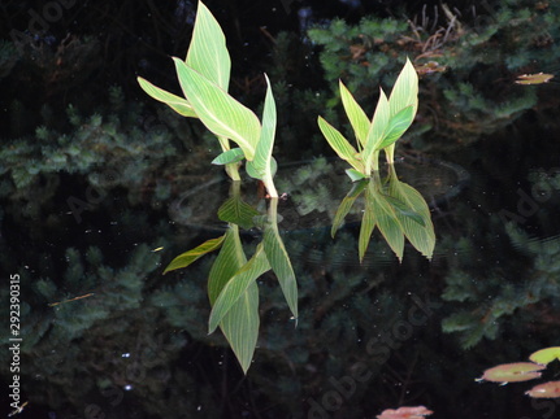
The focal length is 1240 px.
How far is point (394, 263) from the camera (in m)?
2.513
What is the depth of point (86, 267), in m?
2.608
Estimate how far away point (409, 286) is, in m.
2.417
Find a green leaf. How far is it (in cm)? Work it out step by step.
Location: (267, 142)
Edges: (268, 77), (269, 195)
Apparent size = sqrt((269 - 268)**2 + (195 - 77)**2) = 118 px
Physical size ~ 26.2 cm
Depth = focal length * physical size / apparent size = 1240 * 26.2 / 118 = 275.3 cm
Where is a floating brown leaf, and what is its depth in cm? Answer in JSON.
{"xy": [556, 389], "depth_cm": 202.7}
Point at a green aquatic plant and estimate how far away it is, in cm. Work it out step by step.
Location: (221, 105)
Edges: (198, 9), (276, 196)
Apparent size = sqrt((276 - 198)**2 + (196 - 9)**2) = 203 px
Physical size ~ 45.3 cm
Depth = focal length * physical size / apparent size = 1240 * 45.3 / 203 = 276.7 cm
